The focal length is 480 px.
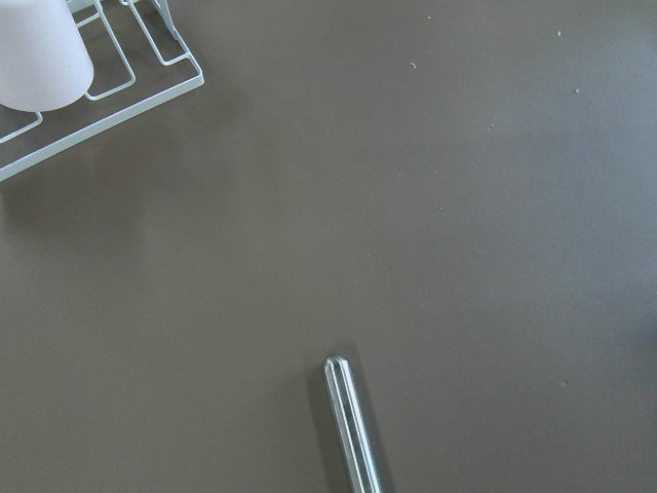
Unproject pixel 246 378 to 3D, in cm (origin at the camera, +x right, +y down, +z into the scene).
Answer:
(-6.7, 10.5, 38.8)

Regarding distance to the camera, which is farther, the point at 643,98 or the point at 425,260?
the point at 643,98

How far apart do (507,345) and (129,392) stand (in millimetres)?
319

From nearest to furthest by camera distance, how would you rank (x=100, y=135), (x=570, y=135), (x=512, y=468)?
1. (x=512, y=468)
2. (x=100, y=135)
3. (x=570, y=135)

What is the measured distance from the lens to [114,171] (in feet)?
1.38

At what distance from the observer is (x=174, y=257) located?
0.41 meters

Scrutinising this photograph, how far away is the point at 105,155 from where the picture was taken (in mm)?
423

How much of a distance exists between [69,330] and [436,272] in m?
0.31

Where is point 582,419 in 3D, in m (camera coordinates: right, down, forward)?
(0.220, 0.148, 0.413)

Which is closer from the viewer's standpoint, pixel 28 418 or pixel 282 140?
pixel 28 418

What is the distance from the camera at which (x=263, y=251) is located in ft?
1.37

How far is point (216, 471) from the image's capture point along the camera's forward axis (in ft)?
1.21

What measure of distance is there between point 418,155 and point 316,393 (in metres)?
0.24

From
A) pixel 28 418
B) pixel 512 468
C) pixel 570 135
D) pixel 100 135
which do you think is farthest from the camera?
pixel 570 135

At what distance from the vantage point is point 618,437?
1.353ft

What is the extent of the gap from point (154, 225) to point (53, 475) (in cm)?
20.5

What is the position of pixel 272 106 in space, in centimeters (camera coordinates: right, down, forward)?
(-5.4, -13.6, 45.5)

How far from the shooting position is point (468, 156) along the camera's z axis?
1.530ft

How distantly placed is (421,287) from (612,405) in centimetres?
19.7

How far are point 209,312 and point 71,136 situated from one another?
0.20 meters

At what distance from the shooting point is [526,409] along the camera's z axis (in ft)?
1.34

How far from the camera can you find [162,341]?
388mm

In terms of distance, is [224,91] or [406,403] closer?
[406,403]
